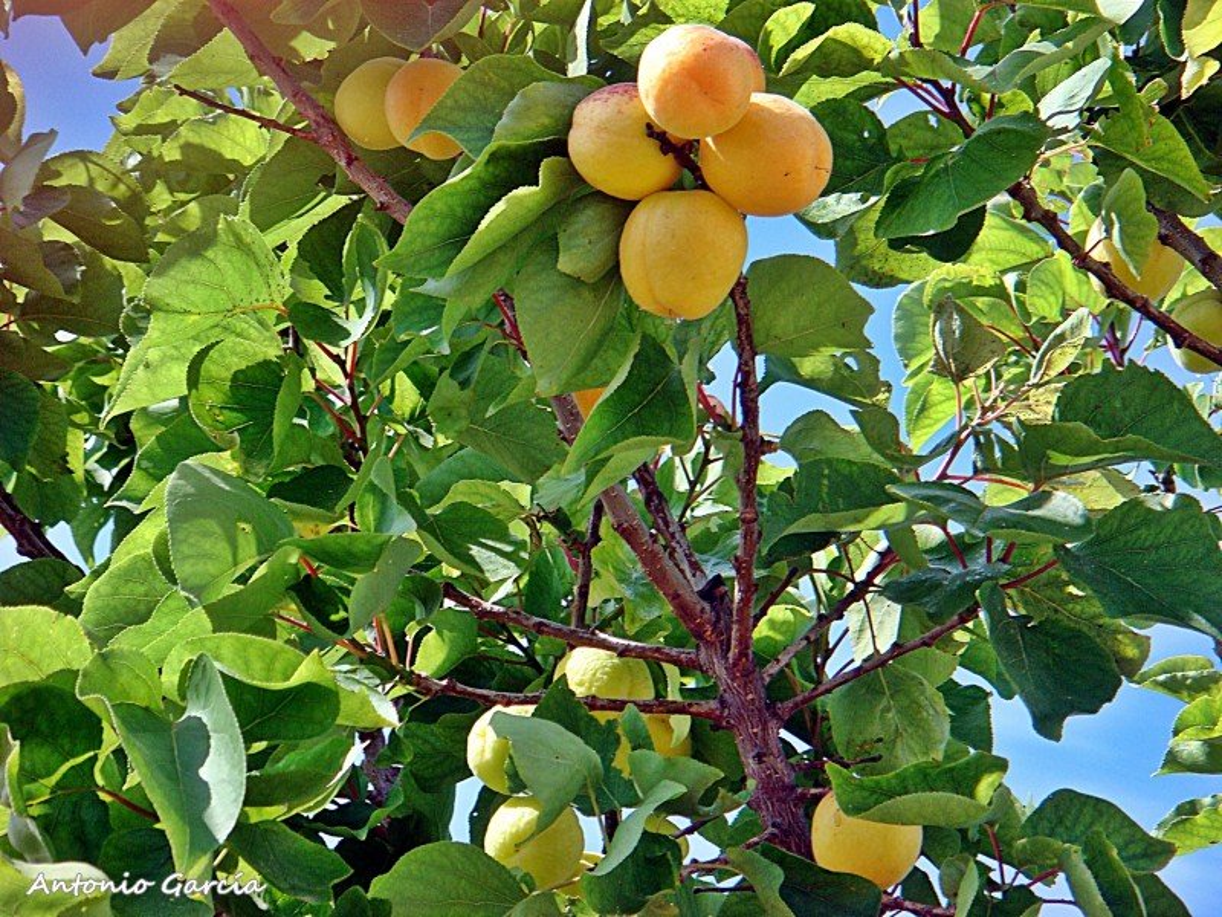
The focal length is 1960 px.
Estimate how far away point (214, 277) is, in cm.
90.5
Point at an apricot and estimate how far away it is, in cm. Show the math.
Location: (769, 158)
Opposite edges: (706, 181), (830, 139)
Span in pixels = sqrt((830 - 706)^2 + (181 - 139)^2) = 131 px
Actual span ≈ 4.6 cm
Depth = focal length * actual span / span in pixels = 1960 * 4.6 / 131 = 68.8 cm
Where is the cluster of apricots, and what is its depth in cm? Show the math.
Location: (724, 147)
Opposite edges: (672, 315), (712, 28)
Span in pixels = sqrt((712 - 672)^2 + (315 - 28)^2) = 290 px
Actual span ≈ 10.2 cm
Depth = focal length * actual span / span in pixels = 1960 * 10.2 / 290 = 68.9 cm
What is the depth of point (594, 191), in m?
0.72
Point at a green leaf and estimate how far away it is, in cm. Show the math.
Location: (190, 766)
Opposite edges: (196, 661), (200, 871)
Span in pixels = sqrt((200 - 196)^2 + (871 - 661)^2) = 210 px
Actual span ≈ 7.3 cm
Depth = focal length * actual span / span in pixels = 1960 * 7.3 / 210 = 68.1 cm
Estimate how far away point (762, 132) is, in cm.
69.3
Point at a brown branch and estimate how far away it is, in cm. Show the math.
Location: (746, 476)
Opposite edges: (746, 280), (746, 656)
Span in pixels = 656 - 280 = 376 px
Actual span ≈ 15.5 cm
Depth = focal length * actual span / span in pixels = 1960 * 15.5 / 376 = 80.8 cm
